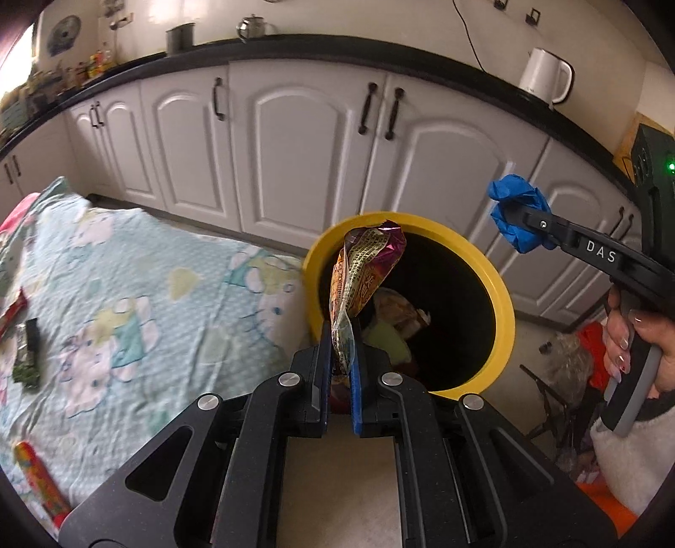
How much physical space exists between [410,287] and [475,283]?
0.125 metres

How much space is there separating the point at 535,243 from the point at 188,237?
1.049 feet

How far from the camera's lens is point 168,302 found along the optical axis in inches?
7.23

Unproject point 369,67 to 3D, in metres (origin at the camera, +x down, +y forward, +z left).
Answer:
(-0.422, 0.422, -0.068)

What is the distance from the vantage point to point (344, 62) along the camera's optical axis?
42.3cm

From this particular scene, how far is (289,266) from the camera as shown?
0.812ft

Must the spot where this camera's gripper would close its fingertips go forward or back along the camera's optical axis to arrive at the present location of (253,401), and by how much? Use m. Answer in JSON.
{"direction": "back", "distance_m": 0.064}

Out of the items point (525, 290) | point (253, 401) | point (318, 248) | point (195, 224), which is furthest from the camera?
point (195, 224)

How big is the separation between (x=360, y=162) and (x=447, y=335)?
0.444m

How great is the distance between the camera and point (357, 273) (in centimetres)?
11.5

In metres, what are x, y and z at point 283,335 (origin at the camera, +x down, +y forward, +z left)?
(0.051, 0.189, 0.041)

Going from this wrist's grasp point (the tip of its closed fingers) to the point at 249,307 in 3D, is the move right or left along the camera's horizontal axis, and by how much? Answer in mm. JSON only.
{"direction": "left", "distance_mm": 68}

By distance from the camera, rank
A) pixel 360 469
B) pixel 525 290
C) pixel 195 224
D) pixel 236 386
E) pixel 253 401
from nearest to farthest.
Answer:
1. pixel 253 401
2. pixel 236 386
3. pixel 360 469
4. pixel 525 290
5. pixel 195 224

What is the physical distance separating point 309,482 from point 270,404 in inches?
6.83

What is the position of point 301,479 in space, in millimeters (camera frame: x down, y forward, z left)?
(180, 167, 31)

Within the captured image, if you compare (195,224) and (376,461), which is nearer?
(376,461)

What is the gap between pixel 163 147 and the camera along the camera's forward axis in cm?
69.2

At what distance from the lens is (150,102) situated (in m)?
0.558

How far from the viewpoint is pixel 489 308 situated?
12.43 inches

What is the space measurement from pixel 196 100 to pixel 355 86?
458mm

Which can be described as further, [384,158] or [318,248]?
[384,158]

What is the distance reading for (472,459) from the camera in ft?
0.153

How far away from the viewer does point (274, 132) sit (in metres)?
0.592

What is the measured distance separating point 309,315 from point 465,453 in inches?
8.00

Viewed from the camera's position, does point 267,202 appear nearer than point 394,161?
No

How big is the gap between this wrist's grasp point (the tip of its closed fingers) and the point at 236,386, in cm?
8.2

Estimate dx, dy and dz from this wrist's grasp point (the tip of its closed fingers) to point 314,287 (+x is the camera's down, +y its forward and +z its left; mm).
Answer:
(-15, 147, 24)
